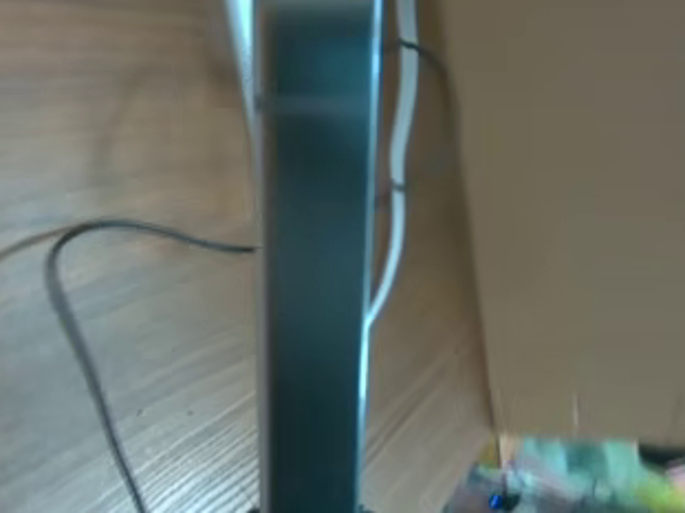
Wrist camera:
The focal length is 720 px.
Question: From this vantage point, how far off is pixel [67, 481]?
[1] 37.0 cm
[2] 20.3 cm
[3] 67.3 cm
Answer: [1] 37.0 cm

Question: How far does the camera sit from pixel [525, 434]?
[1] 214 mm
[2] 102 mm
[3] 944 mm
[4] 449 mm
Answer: [3] 944 mm

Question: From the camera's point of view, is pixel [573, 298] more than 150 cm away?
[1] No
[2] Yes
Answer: [1] No

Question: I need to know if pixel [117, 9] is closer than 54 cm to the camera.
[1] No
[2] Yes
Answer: [2] Yes

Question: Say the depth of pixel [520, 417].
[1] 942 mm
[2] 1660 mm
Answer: [1] 942 mm

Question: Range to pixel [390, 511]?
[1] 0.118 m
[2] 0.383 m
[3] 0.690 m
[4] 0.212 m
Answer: [3] 0.690 m

